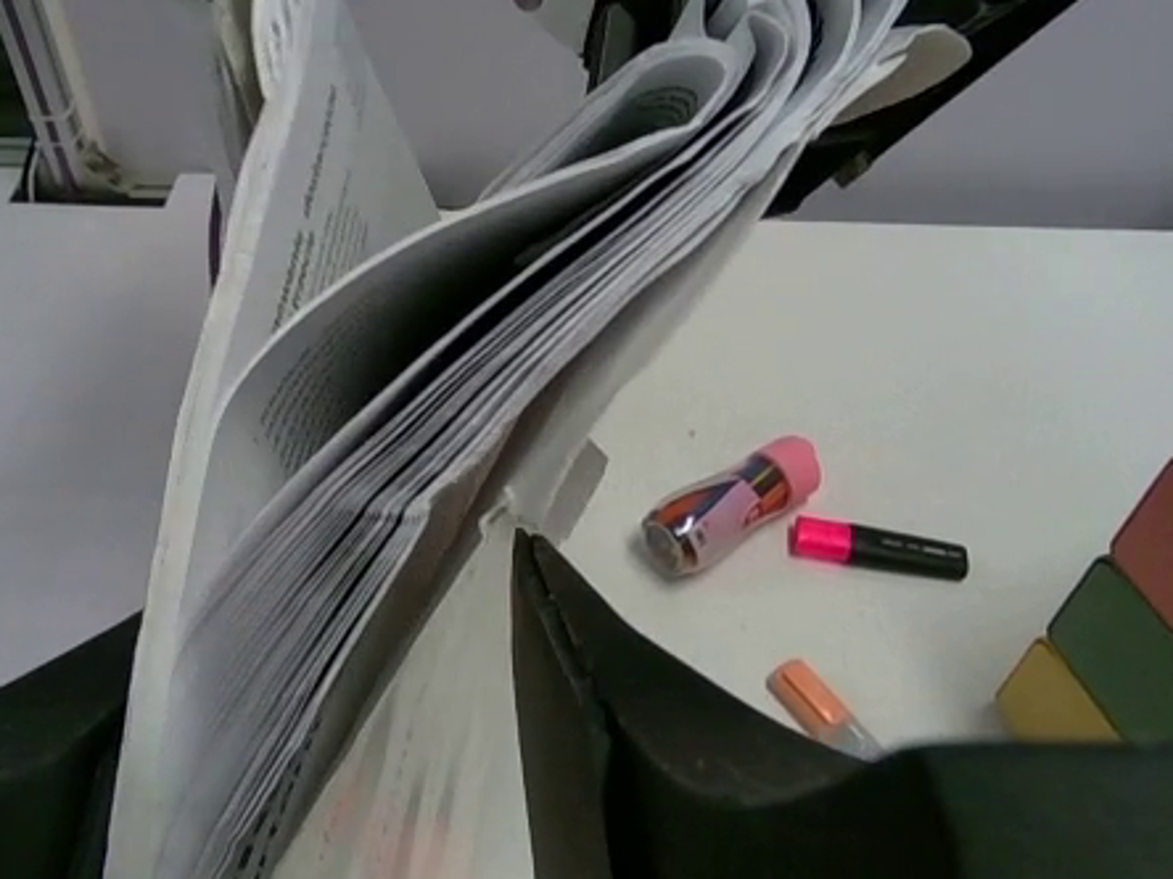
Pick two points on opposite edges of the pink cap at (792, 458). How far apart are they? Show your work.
Physical span ~ 4.1 cm
Endpoints: (781, 438), (812, 494)
Apparent span = sqrt((812 - 781)**2 + (494 - 438)**2) = 64 px
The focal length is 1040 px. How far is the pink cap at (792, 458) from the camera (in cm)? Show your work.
Distance = focal length * physical span / apparent span = 1040 * 4.1 / 64 = 66.6 cm
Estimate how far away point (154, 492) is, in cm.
71.2
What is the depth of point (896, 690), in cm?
60.0
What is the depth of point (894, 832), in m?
0.034
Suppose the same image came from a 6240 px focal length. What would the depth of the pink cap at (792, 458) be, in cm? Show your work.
Distance = focal length * physical span / apparent span = 6240 * 4.1 / 64 = 399.7 cm
